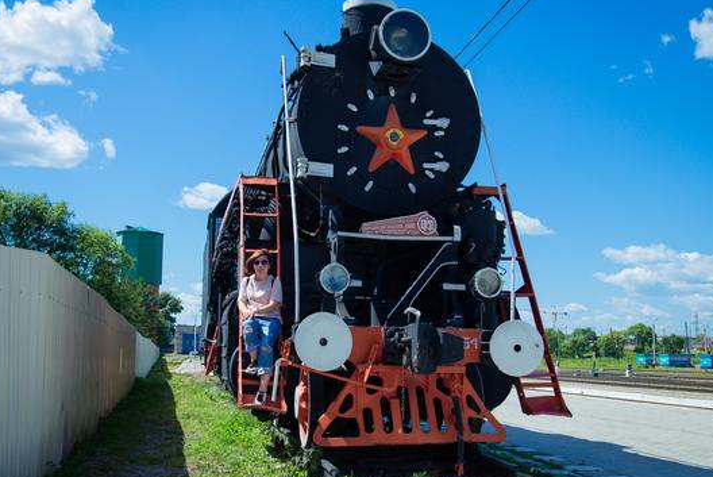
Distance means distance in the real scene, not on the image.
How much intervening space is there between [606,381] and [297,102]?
2312 cm

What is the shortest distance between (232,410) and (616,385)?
16.7 m

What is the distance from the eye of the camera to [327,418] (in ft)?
20.7

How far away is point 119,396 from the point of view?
47.0ft

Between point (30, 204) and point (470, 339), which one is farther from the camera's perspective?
point (30, 204)

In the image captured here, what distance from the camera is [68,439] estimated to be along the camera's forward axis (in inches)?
288

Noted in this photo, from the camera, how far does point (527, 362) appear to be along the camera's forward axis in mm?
6773

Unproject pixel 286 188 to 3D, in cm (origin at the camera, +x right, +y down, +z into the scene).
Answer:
(-75, -54, 797)

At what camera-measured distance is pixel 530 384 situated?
24.1 ft

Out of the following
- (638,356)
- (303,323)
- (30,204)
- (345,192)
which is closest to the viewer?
(303,323)

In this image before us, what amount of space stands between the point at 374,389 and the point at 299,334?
3.14ft

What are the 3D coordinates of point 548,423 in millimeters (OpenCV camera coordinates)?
(3334, 3207, 12925)

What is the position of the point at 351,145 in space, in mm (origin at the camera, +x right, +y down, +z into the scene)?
(-48, -932, 7372)

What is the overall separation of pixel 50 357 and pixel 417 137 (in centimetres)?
411

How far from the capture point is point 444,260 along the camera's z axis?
737 centimetres

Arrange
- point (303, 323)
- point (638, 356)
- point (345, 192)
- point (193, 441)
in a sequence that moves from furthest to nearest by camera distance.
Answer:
point (638, 356)
point (193, 441)
point (345, 192)
point (303, 323)

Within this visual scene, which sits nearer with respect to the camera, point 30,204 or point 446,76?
point 446,76

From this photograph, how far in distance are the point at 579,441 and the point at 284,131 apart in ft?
20.5

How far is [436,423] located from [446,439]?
16 centimetres

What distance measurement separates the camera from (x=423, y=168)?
7631mm

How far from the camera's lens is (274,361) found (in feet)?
23.0

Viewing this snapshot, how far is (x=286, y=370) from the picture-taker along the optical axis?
274 inches

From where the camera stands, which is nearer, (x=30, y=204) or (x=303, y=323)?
(x=303, y=323)
